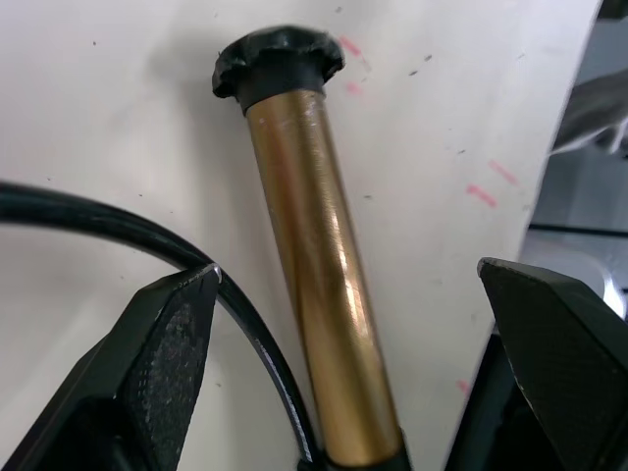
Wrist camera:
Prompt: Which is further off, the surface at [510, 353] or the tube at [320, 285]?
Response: The tube at [320, 285].

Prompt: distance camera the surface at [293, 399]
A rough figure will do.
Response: 14 cm.

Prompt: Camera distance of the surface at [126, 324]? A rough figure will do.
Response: 7 cm.

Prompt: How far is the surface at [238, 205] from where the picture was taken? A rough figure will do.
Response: 14 cm.

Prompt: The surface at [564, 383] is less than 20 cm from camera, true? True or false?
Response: True.

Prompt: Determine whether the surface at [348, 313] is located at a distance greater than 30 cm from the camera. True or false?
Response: False.

